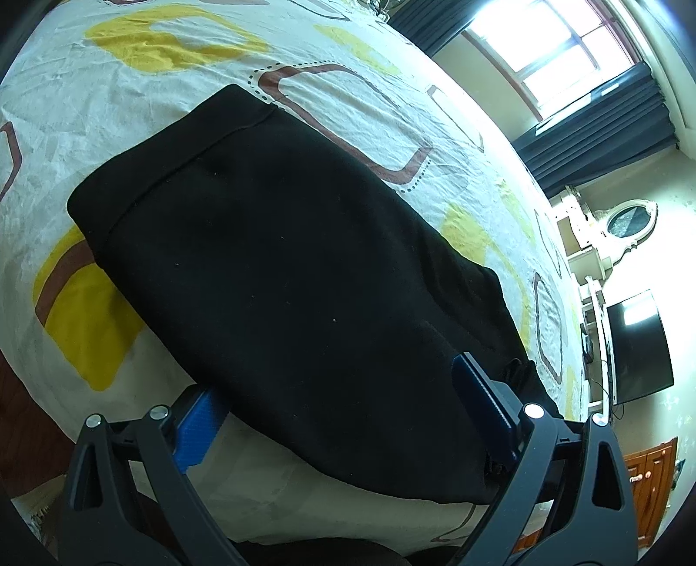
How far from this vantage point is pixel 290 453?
0.12 m

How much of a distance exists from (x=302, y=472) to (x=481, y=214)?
412mm

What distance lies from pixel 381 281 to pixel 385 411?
78mm

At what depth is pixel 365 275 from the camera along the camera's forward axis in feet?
0.52

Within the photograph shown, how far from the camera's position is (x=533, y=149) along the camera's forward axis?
2083mm

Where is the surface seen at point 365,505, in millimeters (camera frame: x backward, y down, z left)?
(-126, 140, -11)

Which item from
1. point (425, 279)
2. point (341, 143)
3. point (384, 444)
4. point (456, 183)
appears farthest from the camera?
point (456, 183)

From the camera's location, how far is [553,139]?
6.108 feet

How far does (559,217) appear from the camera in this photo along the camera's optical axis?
2.03 meters

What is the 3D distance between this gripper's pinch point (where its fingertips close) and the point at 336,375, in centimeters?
1.4

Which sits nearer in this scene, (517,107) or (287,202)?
(287,202)

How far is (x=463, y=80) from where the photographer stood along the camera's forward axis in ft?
6.48

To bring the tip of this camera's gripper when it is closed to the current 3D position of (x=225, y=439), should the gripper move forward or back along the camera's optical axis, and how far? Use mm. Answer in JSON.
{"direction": "back", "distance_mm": 27}

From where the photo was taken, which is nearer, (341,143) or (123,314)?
(123,314)

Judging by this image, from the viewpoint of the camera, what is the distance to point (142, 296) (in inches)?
3.39

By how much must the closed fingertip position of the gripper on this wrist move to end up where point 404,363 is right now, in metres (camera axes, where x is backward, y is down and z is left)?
(-0.027, 0.015, -0.035)

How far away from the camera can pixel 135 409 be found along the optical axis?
84 mm

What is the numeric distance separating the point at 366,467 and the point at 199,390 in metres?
0.10

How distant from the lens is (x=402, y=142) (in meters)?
0.31

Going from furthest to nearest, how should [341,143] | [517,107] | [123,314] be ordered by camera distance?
[517,107] → [341,143] → [123,314]

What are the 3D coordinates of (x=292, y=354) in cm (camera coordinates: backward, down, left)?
(-12.1, 3.4, 2.6)

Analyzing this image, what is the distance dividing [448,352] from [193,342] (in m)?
0.16

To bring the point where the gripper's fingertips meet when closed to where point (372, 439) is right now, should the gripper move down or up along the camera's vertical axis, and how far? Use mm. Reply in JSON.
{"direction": "down", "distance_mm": 52}

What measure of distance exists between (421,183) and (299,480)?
1.004 ft

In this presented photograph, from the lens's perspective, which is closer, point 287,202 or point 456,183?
point 287,202

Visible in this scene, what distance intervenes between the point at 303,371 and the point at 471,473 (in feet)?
0.57

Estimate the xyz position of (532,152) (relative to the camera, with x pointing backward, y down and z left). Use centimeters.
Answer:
(-210.0, -137.8, -196.6)
